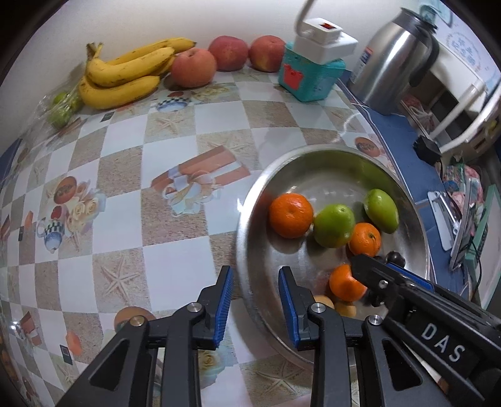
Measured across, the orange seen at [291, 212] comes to 3.7 cm.
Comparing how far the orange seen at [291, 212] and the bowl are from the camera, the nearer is the orange.
